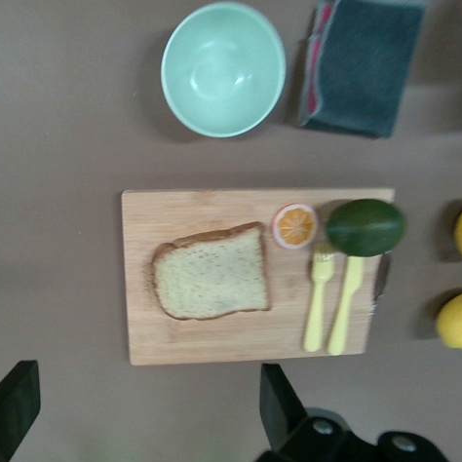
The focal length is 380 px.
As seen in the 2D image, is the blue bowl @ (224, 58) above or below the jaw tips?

above

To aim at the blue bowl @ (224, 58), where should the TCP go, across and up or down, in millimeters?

62 mm to the right / 216 mm up

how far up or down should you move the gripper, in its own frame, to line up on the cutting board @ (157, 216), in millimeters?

49 mm up

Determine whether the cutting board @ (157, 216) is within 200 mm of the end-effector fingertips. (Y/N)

N

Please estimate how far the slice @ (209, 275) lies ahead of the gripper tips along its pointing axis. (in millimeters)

approximately 307 mm

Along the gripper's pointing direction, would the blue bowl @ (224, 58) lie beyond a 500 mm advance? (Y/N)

N

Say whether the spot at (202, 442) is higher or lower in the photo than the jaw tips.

lower

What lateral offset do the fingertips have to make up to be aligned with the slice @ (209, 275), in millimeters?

53 mm to the right

